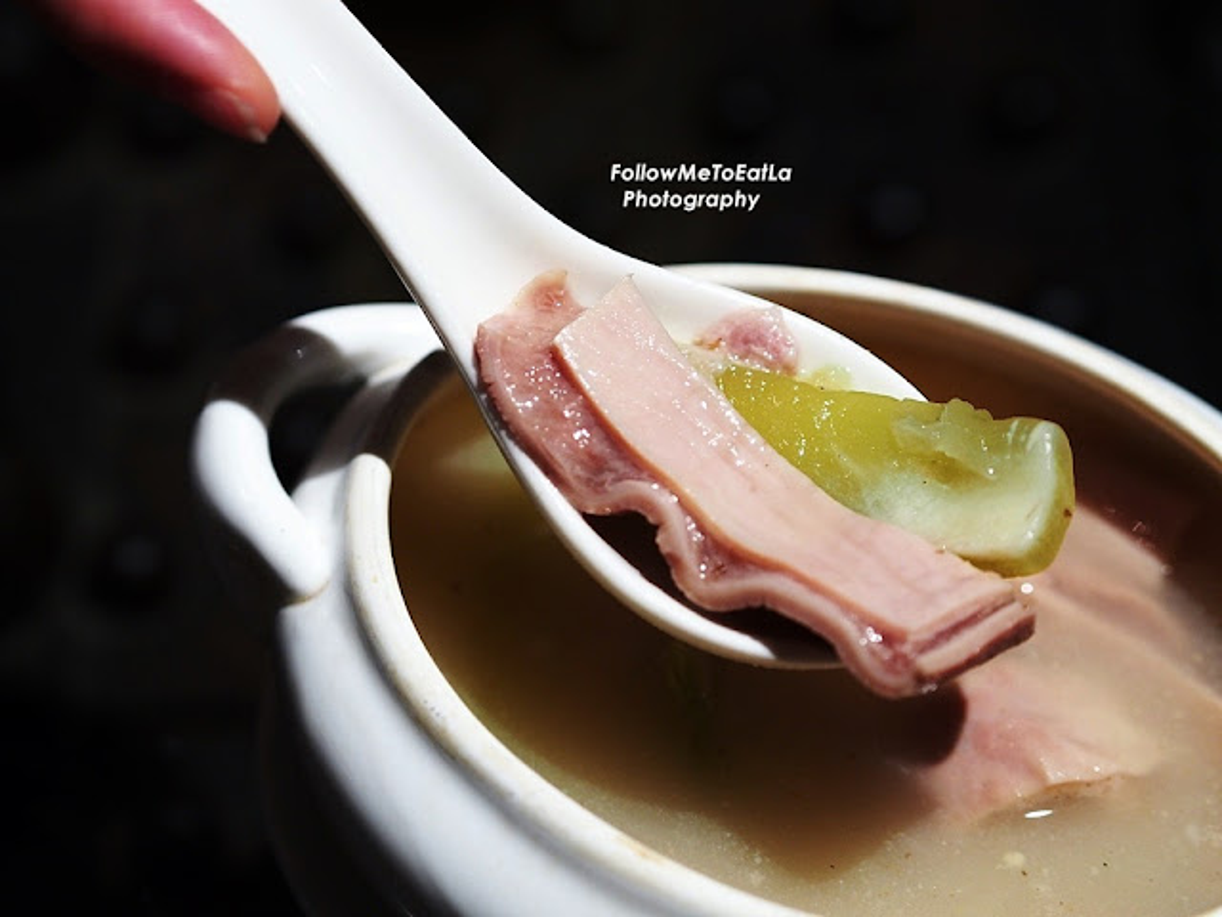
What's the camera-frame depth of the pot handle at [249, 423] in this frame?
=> ~23.2 centimeters
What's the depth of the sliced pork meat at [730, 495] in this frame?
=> ~23.0 centimeters
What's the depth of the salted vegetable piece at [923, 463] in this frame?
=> ~23.7 centimeters
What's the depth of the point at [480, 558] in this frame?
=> ~26.2 centimeters
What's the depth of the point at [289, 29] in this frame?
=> ~25.0 centimeters
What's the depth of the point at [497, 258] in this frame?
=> ~25.5 centimeters
